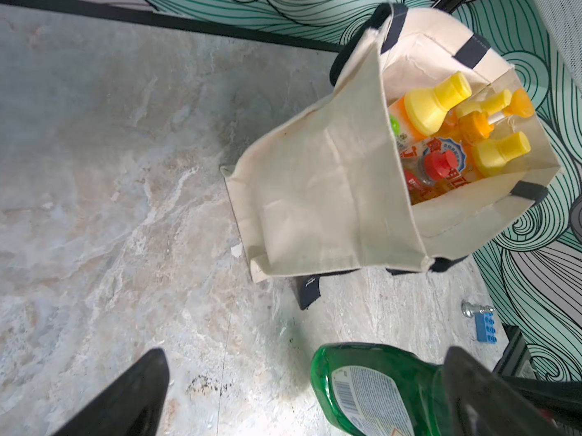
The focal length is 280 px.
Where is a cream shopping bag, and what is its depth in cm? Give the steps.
Position in the image: (320, 187)
Endpoints: (312, 105), (466, 254)
Apparent size = sqrt((466 - 312)^2 + (254 - 105)^2) = 214 px
Physical size ≈ 16.5 cm
Depth = focal length * physical size / apparent size = 280 * 16.5 / 214 = 21.6 cm
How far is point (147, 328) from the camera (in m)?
0.281
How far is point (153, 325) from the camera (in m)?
0.284
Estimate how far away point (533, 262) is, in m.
0.644
